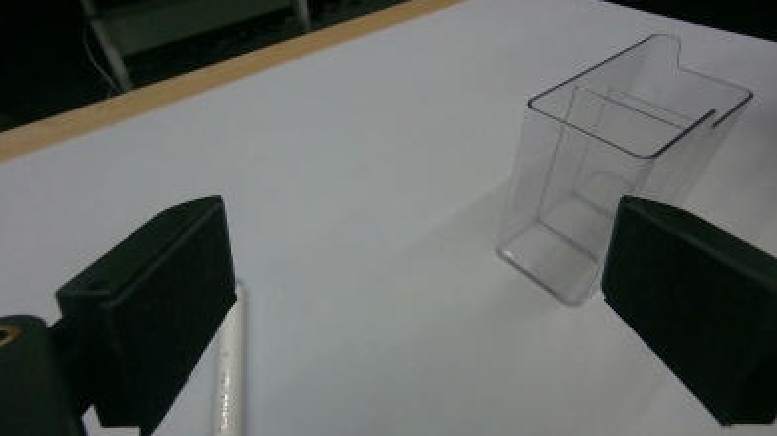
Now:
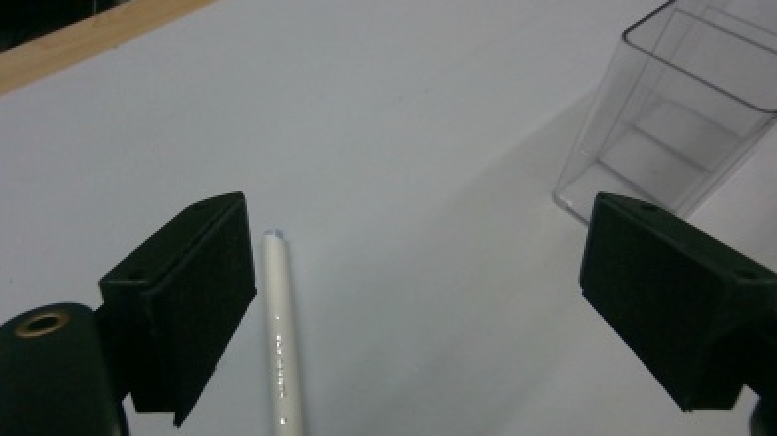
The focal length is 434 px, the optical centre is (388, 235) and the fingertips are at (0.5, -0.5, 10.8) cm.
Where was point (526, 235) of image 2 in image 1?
[472, 285]
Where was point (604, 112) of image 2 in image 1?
[531, 173]
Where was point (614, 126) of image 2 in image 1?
[547, 187]
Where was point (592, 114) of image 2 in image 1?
[522, 174]
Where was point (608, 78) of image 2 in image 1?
[525, 141]
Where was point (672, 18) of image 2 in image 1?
[576, 93]
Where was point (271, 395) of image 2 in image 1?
[213, 430]
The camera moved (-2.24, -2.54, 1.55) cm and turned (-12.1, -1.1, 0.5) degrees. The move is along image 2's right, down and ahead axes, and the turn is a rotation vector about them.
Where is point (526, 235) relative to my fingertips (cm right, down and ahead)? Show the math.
In image 1: (472, 285)
Lens distortion: small
Without the rotation = (472, 285) rotated by (12.1, 1.1, -0.5) degrees = (481, 192)
Parallax in x = 481 − 526 = -45 px
Pixels from centre = 481 − 388 = 93 px
Depth = (focal length × move right − pixels from centre × move ahead) ÷ parallax = (434 × (-2.24) − 93 × 1.55) ÷ (-45) = (-972.16 − 144.15) ÷ (-45) = -1116.31 ÷ (-45) = 24.8 cm
Right of the camera = (x − centre x) × depth ÷ focal length = (526 − 388) × 24.8 ÷ 434 = 7.9 cm
Down from the camera = (y − centre y) × depth ÷ focal length = (235 − 235) × 24.8 ÷ 434 = 0.0 cm
Offset = (right, down, depth) − fingertips = (7.9, 0.0, 24.8) − (0.5, -0.5, 10.8) = (7.4, 0.5, 14.0) cm
Is that point where the fingertips would close? no
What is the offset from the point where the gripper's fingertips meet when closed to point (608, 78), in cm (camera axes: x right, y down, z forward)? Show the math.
In image 1: (525, 141)
Lens distortion: small
Without the rotation = (525, 141) rotated by (12.1, 1.1, -0.5) degrees = (543, 36)
Parallax in x = 543 − 608 = -65 px
Pixels from centre = 543 − 388 = 155 px
Depth = (focal length × move right − pixels from centre × move ahead) ÷ parallax = (434 × (-2.24) − 155 × 1.55) ÷ (-65) = (-972.16 − 240.25) ÷ (-65) = -1212.41 ÷ (-65) = 18.7 cm
Right of the camera = (x − centre x) × depth ÷ focal length = (608 − 388) × 18.7 ÷ 434 = 9.5 cm
Down from the camera = (y − centre y) × depth ÷ focal length = (78 − 235) × 18.7 ÷ 434 = -6.8 cm
Offset = (right, down, depth) − fingertips = (9.5, -6.8, 18.7) − (0.5, -0.5, 10.8) = (9.0, -6.3, 7.9) cm
Is that point where the fingertips would close? no
